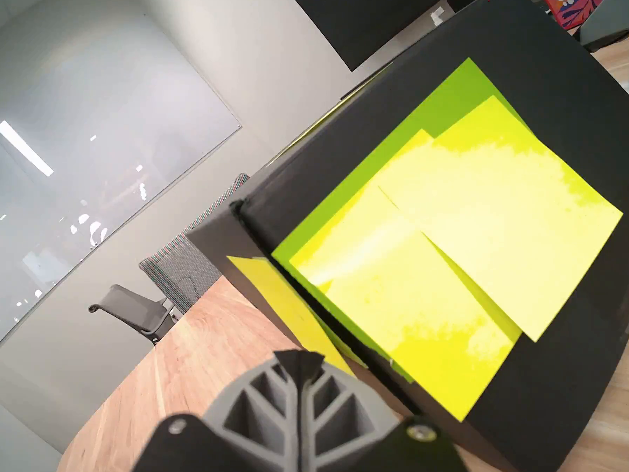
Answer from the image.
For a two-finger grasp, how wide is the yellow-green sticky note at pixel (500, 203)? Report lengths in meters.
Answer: About 0.075 m
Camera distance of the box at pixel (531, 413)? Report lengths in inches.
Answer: About 4.4 in
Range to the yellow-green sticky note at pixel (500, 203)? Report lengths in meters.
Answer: About 0.121 m
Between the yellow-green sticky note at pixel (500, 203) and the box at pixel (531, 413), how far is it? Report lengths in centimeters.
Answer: About 7.7 cm
